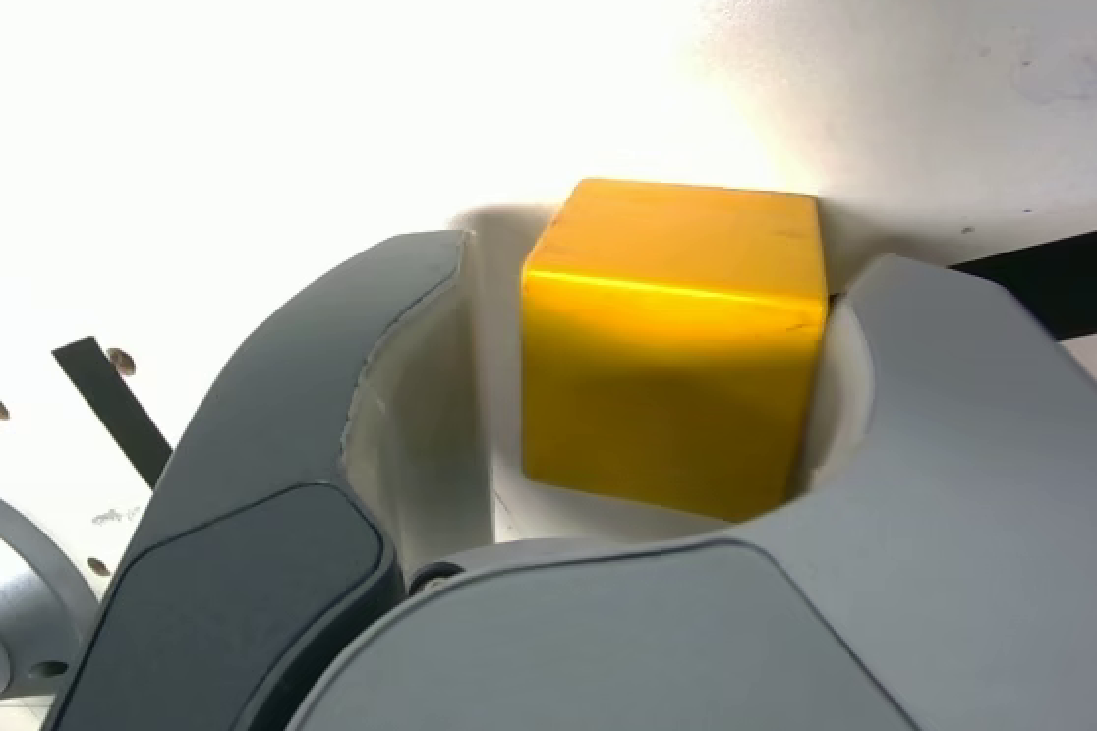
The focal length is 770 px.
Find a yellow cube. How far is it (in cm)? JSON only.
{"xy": [673, 338], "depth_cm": 10.1}
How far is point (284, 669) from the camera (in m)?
0.060
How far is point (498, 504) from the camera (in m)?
0.184
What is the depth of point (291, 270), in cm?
17.5
